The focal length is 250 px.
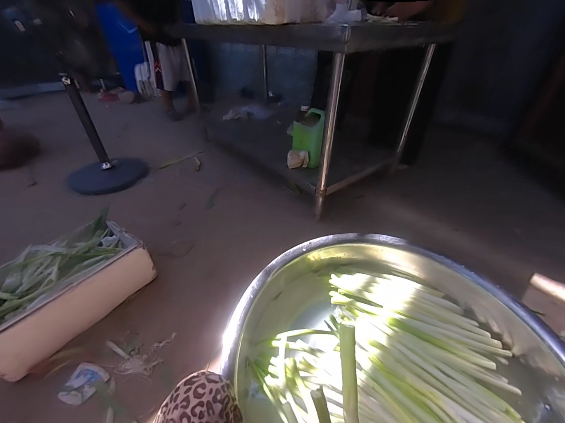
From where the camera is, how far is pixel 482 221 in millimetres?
1148

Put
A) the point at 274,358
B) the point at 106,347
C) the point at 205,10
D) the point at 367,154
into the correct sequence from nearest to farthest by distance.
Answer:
1. the point at 274,358
2. the point at 106,347
3. the point at 205,10
4. the point at 367,154

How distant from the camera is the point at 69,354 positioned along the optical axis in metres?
0.75

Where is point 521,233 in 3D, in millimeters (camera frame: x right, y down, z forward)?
(1046, 97, 1078)

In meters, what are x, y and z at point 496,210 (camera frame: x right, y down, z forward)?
(0.973, -0.007, 1.118)

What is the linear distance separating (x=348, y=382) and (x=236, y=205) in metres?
1.23

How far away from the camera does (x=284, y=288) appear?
77.4cm

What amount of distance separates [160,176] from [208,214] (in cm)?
65.0

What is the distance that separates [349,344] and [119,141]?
261.9 centimetres

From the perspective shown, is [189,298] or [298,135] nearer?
[189,298]

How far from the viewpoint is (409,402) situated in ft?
1.82

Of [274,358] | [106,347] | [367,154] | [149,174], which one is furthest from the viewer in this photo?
[149,174]

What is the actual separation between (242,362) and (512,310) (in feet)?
2.31

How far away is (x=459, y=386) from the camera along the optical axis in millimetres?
579

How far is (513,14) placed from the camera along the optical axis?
49.82 inches

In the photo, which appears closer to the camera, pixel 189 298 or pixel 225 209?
pixel 189 298

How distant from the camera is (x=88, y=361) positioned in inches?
28.76

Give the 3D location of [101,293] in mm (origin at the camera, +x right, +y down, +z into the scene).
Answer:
(-607, 275, 823)

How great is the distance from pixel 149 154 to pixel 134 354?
1900mm

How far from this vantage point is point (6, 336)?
64.3cm

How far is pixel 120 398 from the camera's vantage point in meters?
0.66

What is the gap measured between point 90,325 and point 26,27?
159.6cm

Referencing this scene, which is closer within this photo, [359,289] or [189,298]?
[359,289]
